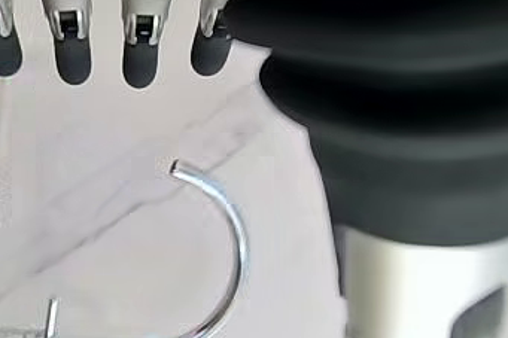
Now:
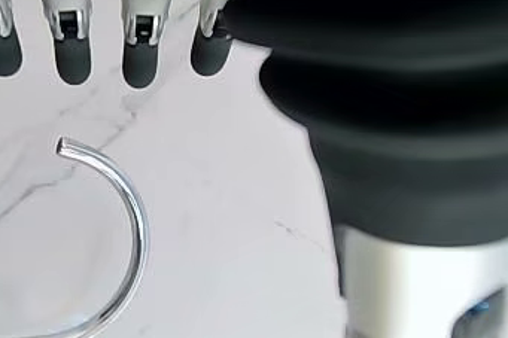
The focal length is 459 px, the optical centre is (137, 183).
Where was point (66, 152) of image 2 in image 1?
[178, 174]
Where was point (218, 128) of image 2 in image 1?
hidden
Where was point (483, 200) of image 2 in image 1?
on the gripper
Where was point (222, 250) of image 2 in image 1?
[320, 287]
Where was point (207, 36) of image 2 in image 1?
on the gripper
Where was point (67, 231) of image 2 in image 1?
[168, 248]
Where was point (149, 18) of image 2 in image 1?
on the gripper
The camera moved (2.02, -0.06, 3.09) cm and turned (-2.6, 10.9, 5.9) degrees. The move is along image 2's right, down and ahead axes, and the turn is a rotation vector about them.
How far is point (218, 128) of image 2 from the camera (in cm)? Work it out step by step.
Match in image 1: hidden, so can't triangulate
Depth by eye ≈ 68.7 cm
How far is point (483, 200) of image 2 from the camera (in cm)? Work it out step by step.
Match in image 1: it moves with the camera, so can't triangulate
Depth by eye ≈ 5.7 cm
